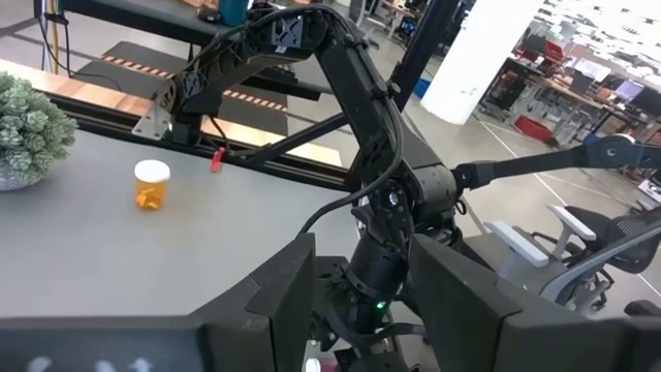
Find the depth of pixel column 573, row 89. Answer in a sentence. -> The camera is 4620 mm from pixel column 573, row 89.
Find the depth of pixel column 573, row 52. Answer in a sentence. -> The camera is 4515 mm from pixel column 573, row 52.
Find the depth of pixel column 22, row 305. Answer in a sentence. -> The camera is 346 mm from pixel column 22, row 305.
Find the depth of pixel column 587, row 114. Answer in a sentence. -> The camera is 4602 mm from pixel column 587, row 114.
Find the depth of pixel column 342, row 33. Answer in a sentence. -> The camera is 322 mm from pixel column 342, row 33.
